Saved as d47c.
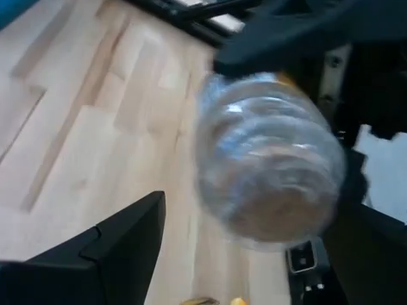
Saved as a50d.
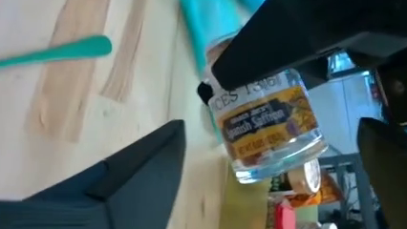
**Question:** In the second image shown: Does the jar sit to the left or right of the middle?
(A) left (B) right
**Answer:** B

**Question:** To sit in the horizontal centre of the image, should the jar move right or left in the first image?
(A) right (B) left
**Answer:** B

